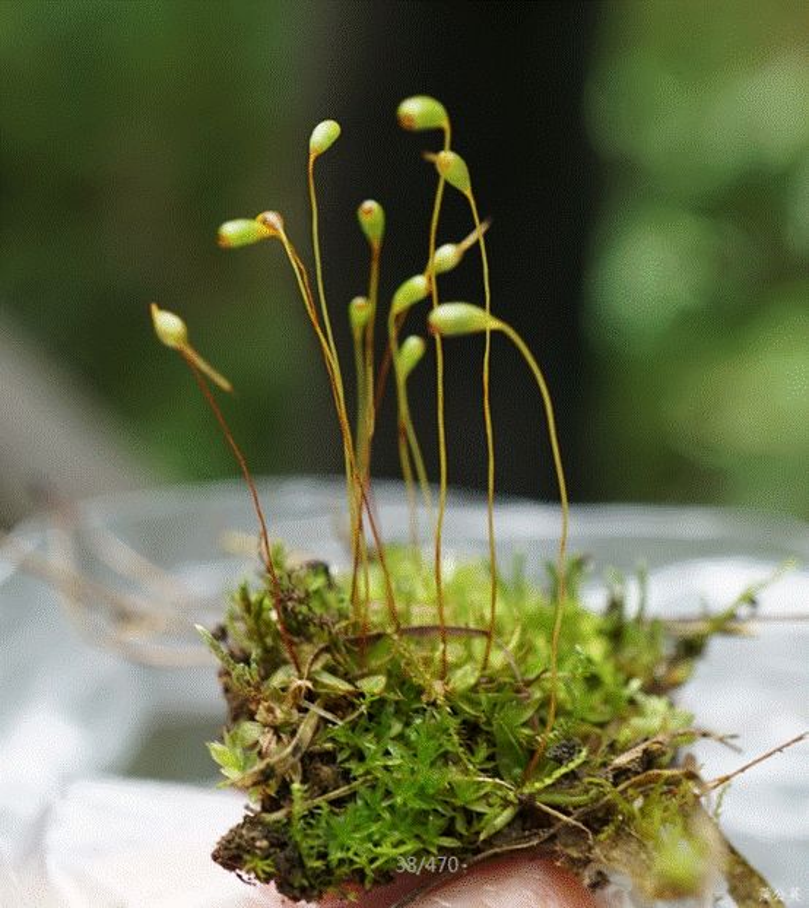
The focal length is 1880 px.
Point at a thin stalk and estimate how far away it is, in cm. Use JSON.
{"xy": [438, 405], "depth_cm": 9.4}
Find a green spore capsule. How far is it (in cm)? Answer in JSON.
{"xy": [459, 320], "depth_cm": 8.4}
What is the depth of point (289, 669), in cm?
9.4
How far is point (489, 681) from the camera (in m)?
0.095
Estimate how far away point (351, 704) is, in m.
0.093
